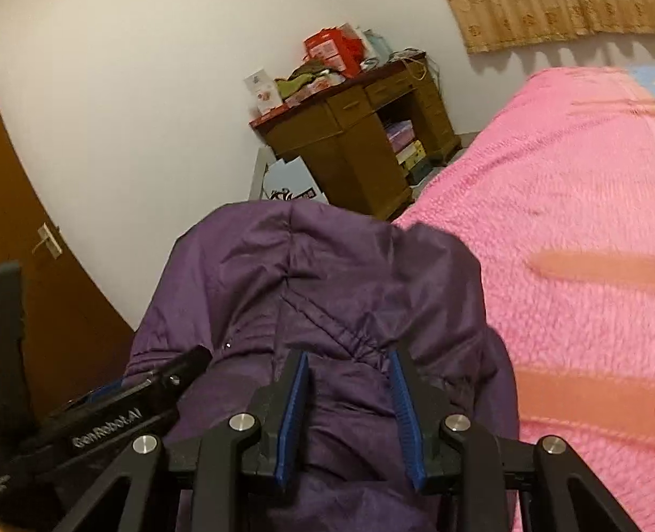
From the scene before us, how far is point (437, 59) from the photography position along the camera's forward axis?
5.952 feet

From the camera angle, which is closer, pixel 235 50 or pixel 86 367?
pixel 86 367

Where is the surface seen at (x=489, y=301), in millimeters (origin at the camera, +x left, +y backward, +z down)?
(-116, -214, 25)

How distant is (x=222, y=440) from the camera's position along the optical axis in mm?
71

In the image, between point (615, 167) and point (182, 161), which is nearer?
point (615, 167)

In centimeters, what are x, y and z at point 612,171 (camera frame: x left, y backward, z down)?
(-31.1, -24.8, -10.9)

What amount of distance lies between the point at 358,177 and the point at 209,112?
2.834ft

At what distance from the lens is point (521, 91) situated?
0.692m

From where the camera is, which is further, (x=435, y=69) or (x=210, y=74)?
(x=435, y=69)

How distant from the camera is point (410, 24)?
173.3 centimetres

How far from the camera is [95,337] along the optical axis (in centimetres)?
110.2

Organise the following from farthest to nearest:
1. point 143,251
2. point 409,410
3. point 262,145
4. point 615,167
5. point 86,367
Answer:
point 262,145 → point 143,251 → point 86,367 → point 615,167 → point 409,410

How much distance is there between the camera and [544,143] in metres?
0.372

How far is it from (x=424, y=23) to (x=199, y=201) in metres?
1.818

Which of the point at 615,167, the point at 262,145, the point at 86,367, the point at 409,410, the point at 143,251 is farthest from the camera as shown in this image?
the point at 262,145

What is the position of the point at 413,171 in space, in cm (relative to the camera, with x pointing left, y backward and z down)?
(-49.7, -182.3, -56.0)

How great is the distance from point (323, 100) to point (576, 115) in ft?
3.631

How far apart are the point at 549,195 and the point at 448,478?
1.023 ft

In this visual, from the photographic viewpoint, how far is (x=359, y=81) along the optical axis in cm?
144.0

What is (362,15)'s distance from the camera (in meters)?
1.870

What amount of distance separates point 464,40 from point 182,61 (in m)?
1.667

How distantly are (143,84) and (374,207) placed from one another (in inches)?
52.94

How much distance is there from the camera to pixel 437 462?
0.206 feet
